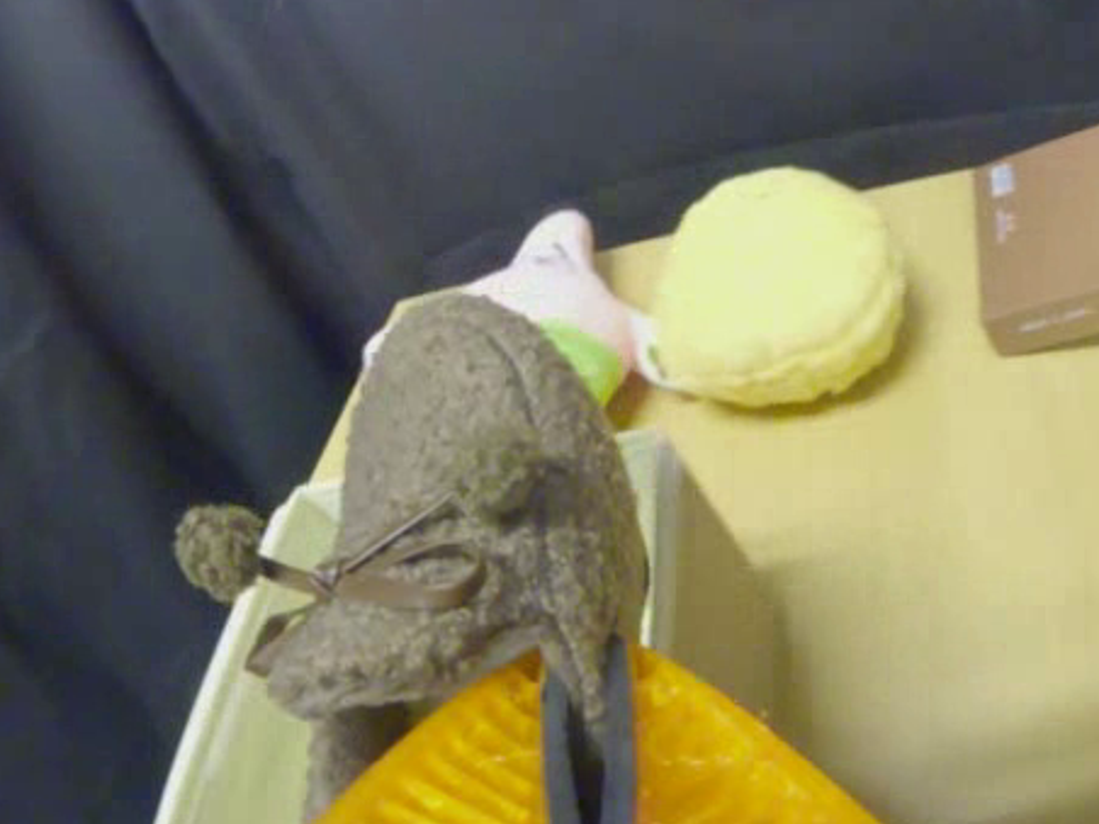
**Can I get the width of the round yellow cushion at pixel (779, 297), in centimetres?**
Probably around 14.6 cm.

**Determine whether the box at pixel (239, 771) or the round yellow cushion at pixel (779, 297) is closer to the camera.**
The box is the nearer one.

